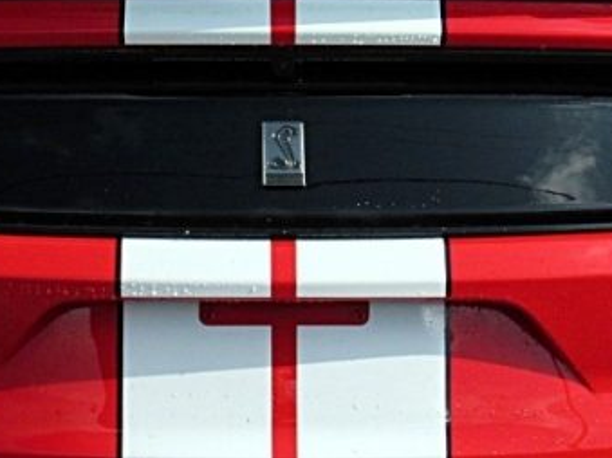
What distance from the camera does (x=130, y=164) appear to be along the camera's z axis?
2.77 meters

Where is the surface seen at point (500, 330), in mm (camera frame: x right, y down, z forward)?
(275, 143, 2732)

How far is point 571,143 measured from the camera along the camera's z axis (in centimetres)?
281

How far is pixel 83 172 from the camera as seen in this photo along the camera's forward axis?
2.77 meters

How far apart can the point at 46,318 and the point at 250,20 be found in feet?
1.67

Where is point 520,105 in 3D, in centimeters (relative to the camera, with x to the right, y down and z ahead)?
(31, -18, 280)

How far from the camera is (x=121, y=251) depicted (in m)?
2.70

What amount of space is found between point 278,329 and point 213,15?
1.49 feet

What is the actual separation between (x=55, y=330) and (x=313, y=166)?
0.43 m

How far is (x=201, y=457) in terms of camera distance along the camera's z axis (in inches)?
105

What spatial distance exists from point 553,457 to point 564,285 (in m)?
0.24

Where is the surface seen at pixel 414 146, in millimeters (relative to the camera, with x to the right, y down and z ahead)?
(156, -118, 2778)

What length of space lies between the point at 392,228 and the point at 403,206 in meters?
0.03

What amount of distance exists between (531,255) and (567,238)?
0.22ft

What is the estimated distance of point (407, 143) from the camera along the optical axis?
2780 millimetres

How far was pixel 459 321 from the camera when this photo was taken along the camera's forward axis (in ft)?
8.92

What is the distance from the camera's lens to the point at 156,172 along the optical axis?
2763mm

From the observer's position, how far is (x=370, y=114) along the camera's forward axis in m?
2.78
